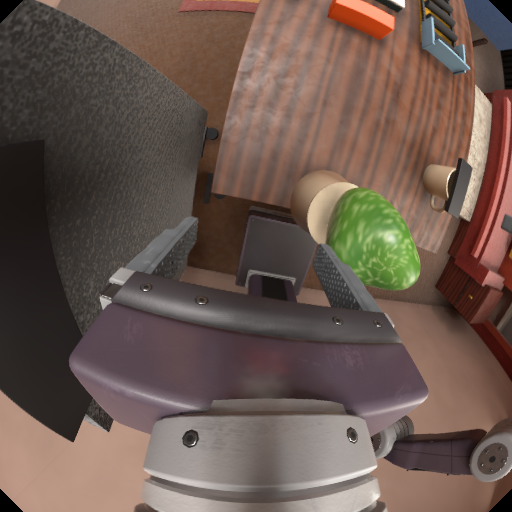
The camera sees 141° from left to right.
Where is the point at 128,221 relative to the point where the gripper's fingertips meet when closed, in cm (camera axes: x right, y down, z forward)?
(-18.9, -3.8, 7.8)

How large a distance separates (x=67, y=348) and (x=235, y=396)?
22.9 centimetres

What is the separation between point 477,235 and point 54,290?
221.9 centimetres

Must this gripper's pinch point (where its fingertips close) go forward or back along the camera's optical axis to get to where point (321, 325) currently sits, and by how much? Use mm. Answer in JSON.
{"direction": "back", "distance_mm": 117}

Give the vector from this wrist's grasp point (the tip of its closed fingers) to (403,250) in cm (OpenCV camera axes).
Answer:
(15.8, 0.6, 0.1)

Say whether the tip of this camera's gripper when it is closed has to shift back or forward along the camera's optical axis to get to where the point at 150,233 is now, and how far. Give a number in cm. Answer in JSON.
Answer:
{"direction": "forward", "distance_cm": 16.9}

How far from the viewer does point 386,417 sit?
0.139 ft

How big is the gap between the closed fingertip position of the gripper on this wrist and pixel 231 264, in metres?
1.246

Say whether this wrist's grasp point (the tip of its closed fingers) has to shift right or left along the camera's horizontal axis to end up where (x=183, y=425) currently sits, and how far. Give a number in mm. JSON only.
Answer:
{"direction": "left", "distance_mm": 16}

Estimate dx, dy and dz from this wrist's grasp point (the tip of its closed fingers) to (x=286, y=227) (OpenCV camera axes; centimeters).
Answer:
(15.3, -13.2, 85.8)

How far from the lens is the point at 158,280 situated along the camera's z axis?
0.071m

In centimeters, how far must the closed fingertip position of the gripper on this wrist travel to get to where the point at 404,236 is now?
16.0

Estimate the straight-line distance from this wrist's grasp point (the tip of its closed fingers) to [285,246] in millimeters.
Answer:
919

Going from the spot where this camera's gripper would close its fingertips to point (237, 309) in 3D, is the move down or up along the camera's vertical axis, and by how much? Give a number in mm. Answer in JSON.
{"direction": "down", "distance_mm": 30}

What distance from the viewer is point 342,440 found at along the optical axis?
0.027m

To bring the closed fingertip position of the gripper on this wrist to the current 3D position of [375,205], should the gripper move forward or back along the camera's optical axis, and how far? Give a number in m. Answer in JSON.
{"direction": "forward", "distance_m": 0.020}

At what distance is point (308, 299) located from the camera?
1.379m

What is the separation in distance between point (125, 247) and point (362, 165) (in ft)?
1.622

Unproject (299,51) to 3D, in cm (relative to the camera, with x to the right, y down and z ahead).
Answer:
(9.3, -43.6, 28.4)

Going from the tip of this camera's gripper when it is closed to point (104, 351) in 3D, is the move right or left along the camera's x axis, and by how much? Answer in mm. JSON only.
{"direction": "left", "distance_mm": 40}
